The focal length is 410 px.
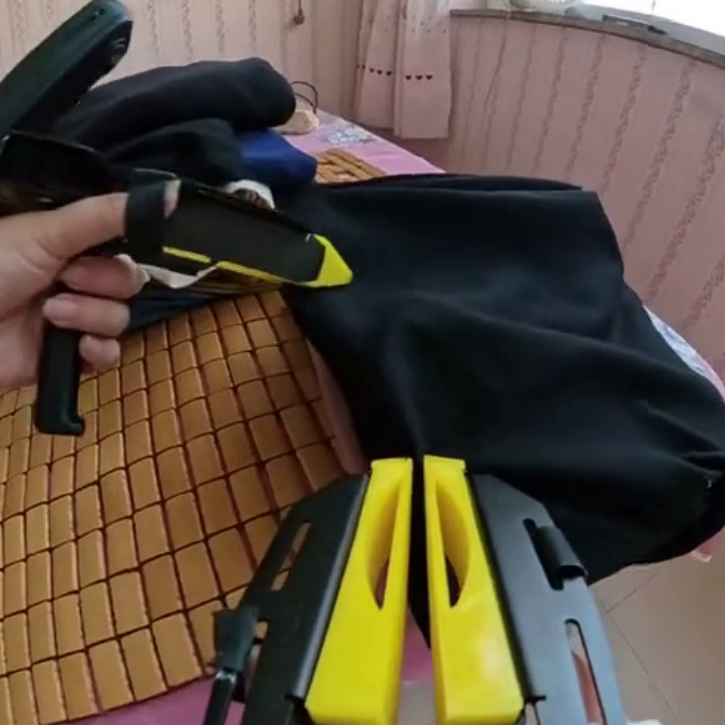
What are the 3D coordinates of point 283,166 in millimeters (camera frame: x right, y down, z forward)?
(-87, -211, 431)

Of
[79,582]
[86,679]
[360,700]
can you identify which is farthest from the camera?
[79,582]

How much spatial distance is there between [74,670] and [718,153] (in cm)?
135.7

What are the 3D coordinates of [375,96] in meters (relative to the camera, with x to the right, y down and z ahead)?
(0.021, -1.139, 1.637)

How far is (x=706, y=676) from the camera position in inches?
21.25

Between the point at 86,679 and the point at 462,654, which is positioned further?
the point at 86,679

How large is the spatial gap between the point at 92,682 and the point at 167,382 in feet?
0.834

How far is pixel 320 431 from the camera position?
316 millimetres

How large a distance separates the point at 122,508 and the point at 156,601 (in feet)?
0.273

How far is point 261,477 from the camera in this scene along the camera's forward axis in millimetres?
289

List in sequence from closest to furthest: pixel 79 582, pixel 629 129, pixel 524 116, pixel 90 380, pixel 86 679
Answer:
1. pixel 86 679
2. pixel 79 582
3. pixel 90 380
4. pixel 629 129
5. pixel 524 116

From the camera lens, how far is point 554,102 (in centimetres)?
109.3

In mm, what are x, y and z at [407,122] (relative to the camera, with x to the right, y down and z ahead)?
(151, -975, 1567)

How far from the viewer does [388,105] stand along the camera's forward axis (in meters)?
1.635

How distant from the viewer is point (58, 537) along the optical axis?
258 millimetres

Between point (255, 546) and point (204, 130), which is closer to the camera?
point (255, 546)

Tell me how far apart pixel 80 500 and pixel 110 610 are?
0.100 meters

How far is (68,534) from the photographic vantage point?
260mm

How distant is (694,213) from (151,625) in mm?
1277

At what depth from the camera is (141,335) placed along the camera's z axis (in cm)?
42.7

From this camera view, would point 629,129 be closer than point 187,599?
No

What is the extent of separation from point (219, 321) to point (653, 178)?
1.118 meters

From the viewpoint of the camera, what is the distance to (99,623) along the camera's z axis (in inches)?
8.28
